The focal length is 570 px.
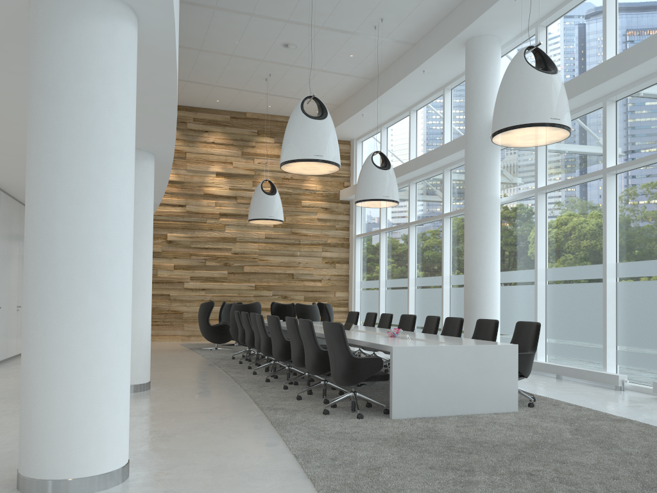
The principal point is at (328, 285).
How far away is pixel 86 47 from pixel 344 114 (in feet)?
42.0

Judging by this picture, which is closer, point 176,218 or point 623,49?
point 623,49

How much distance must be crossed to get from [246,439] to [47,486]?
5.79ft

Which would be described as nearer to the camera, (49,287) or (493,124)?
(49,287)

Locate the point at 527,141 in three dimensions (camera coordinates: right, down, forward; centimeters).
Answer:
(234, -170, 669)

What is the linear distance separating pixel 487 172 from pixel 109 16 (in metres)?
8.15

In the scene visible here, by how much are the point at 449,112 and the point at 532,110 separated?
723cm

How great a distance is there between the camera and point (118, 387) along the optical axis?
3631 mm

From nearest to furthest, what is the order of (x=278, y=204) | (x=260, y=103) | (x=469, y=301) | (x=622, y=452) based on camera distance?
1. (x=622, y=452)
2. (x=469, y=301)
3. (x=278, y=204)
4. (x=260, y=103)

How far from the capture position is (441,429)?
17.3 ft

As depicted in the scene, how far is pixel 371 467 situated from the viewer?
159 inches

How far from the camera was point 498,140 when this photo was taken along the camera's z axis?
6648 mm

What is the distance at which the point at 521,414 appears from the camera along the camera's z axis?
19.7 feet

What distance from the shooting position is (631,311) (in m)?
8.12

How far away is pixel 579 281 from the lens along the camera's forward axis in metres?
9.13

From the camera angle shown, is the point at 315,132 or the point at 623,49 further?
the point at 623,49

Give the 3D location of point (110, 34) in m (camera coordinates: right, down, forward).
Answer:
(-1.37, -1.58, 3.59)

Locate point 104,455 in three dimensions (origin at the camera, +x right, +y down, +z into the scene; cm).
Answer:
(-139, 105, 353)

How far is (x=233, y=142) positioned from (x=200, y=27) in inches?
203

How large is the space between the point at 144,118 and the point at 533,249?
23.4 feet

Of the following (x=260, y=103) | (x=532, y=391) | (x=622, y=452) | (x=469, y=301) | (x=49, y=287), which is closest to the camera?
(x=49, y=287)

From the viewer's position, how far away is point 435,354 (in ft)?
19.2

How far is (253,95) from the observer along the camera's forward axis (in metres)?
15.4
